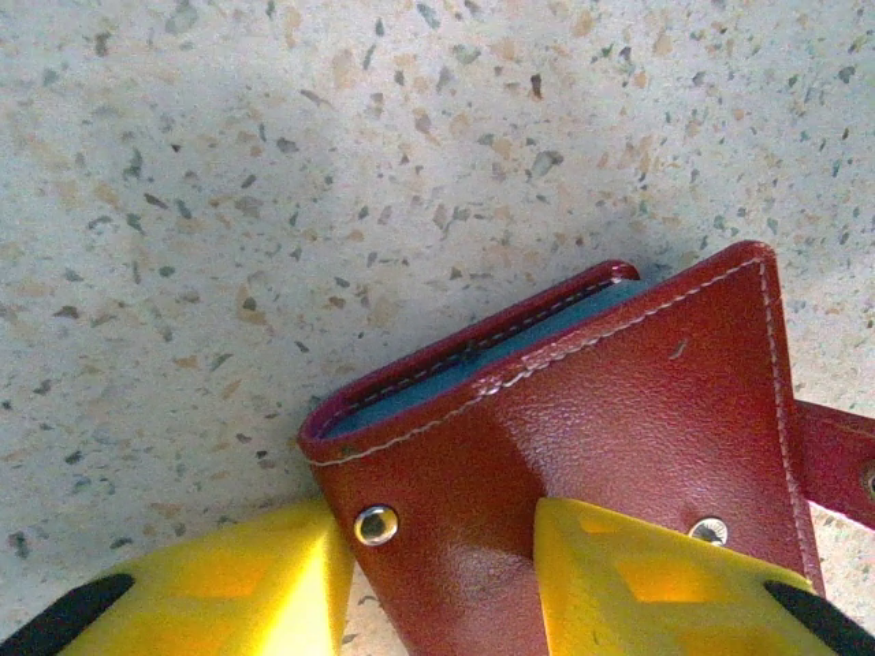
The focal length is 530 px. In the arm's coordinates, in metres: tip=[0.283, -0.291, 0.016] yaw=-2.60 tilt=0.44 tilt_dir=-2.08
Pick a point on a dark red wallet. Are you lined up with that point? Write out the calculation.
Dark red wallet: pixel (651, 410)
Where the gripper would land: (444, 522)
Error right in the image ≈ 0.033 m
Error up in the image ≈ 0.020 m
Image right, in the arm's axes = (cos(yaw), sin(yaw)) = (cos(-2.60), sin(-2.60)) = (-0.857, -0.516)
Image up, in the arm's axes = (-sin(yaw), cos(yaw)) = (0.516, -0.857)
Move = error right * image right + error up * image up = 0.033 * (-0.857, -0.516) + 0.020 * (0.516, -0.857) = (-0.018, -0.034) m
New position = tip + move = (0.283, -0.291) + (-0.018, -0.034) = (0.265, -0.325) m
Distance to move = sqrt((-0.018)^2 + (-0.034)^2) = 0.038 m
Lined up (within 0.02 m)? 0.038 >= 0.02, so no
